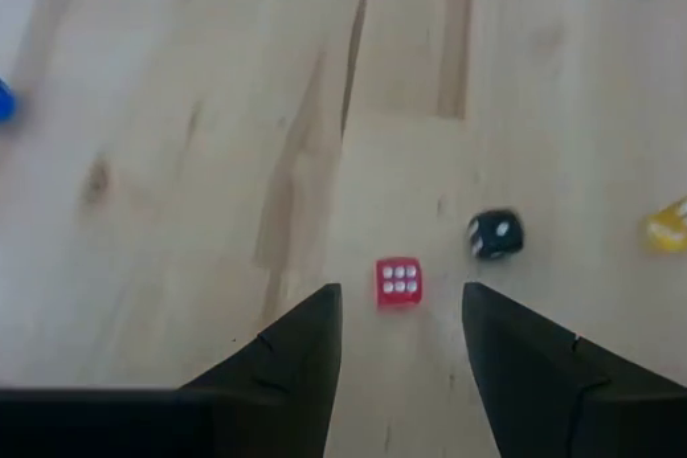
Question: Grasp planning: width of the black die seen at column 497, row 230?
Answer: Approximately 17 millimetres.

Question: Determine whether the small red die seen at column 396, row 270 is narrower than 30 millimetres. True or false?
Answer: True.

